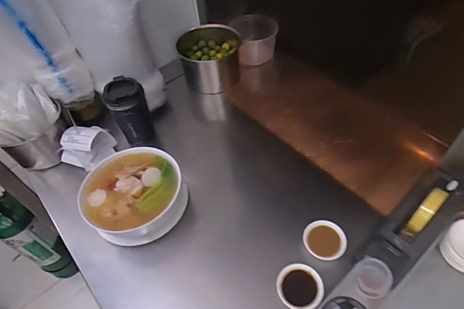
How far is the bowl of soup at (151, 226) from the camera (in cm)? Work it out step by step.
Endpoints: (76, 198), (188, 198)
Real size ≈ 22.0 cm
Size in pixels = 188 - 76 = 112 px
Focal length ≈ 320 px
Depth = focal length * real size / size in pixels = 320 * 22.0 / 112 = 62.9 cm
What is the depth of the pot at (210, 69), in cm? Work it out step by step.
Endpoints: (208, 23), (208, 94)
Real size ≈ 19.8 cm
Size in pixels = 94 - 23 = 71 px
Depth = focal length * real size / size in pixels = 320 * 19.8 / 71 = 89.2 cm
